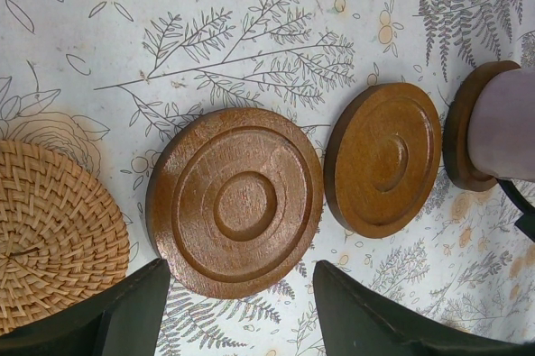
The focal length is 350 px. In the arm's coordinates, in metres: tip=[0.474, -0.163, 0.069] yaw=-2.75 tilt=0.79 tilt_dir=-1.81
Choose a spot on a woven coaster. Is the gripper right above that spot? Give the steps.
Woven coaster: at (42, 234)
Spot straight below the gripper: (197, 236)
Offset right in the picture: about -0.071 m
Offset up in the picture: about 0.012 m
Picture right, in the arm's axes = (cos(yaw), sin(yaw)) = (cos(-2.75), sin(-2.75)) = (-0.924, -0.382)
Picture up, in the arm's axes = (-sin(yaw), cos(yaw)) = (0.382, -0.924)
Move = offset right * picture right + offset up * picture up = -0.071 * (-0.924, -0.382) + 0.012 * (0.382, -0.924) = (0.070, 0.016) m
Goal = tip + move = (0.474, -0.163) + (0.070, 0.016) = (0.544, -0.147) m
Length of the move = sqrt(0.070^2 + 0.016^2) = 0.072 m
Lined up (within 0.02 m)? 0.072 >= 0.02, so no
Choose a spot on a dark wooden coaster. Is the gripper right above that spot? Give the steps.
Dark wooden coaster: at (235, 194)
Spot straight below the gripper: (197, 236)
Offset right in the picture: about 0.025 m
Offset up in the picture: about 0.020 m
Picture right, in the arm's axes = (cos(yaw), sin(yaw)) = (cos(-2.75), sin(-2.75)) = (-0.924, -0.382)
Picture up, in the arm's axes = (-sin(yaw), cos(yaw)) = (0.382, -0.924)
Move = offset right * picture right + offset up * picture up = 0.025 * (-0.924, -0.382) + 0.020 * (0.382, -0.924) = (-0.015, -0.028) m
Goal = tip + move = (0.474, -0.163) + (-0.015, -0.028) = (0.459, -0.191) m
Length of the move = sqrt((-0.015)^2 + (-0.028)^2) = 0.032 m
Lined up (within 0.02 m)? 0.032 >= 0.02, so no
